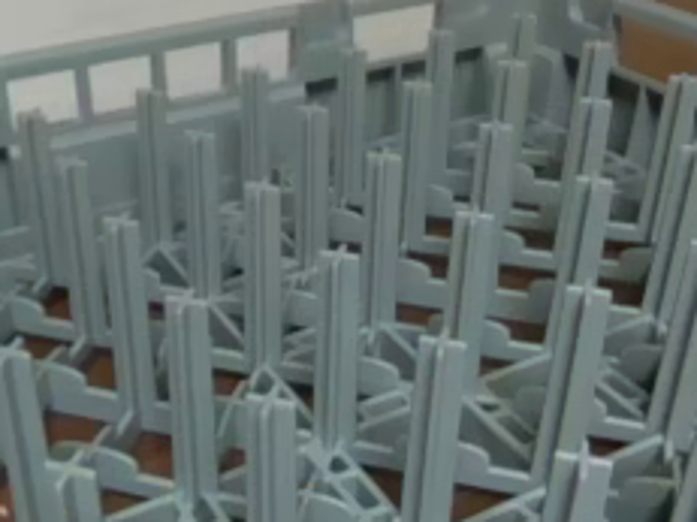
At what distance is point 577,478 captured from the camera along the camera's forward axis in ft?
0.783

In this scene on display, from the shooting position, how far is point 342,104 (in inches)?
19.57

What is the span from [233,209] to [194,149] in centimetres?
4.8

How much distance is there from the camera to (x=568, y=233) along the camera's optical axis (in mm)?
437

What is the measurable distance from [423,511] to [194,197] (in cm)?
18.3

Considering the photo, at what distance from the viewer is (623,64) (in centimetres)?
54.1

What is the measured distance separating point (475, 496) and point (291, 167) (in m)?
0.213

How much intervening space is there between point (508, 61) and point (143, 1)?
0.236 m

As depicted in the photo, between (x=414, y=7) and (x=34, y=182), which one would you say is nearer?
(x=34, y=182)

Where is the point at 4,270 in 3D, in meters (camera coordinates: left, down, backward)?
(0.159, 0.004, -0.438)

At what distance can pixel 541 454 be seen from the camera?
34.0 cm

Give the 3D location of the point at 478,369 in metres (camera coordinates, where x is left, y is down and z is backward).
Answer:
(-0.048, 0.041, -0.379)

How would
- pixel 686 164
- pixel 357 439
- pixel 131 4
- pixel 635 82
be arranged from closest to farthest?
pixel 357 439 → pixel 686 164 → pixel 635 82 → pixel 131 4

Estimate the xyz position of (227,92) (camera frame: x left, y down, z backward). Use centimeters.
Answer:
(6.0, -8.3, -47.5)

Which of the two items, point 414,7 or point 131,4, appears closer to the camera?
point 414,7

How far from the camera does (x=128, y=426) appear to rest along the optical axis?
355mm

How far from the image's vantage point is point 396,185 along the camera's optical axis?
399 millimetres

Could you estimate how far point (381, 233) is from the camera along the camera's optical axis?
40.0 centimetres

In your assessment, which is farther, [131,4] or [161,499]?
[131,4]

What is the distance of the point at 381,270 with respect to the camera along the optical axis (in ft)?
1.320

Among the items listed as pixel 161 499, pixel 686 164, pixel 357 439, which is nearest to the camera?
pixel 161 499

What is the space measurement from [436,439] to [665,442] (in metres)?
0.107

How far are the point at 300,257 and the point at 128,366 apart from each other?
11.5 cm
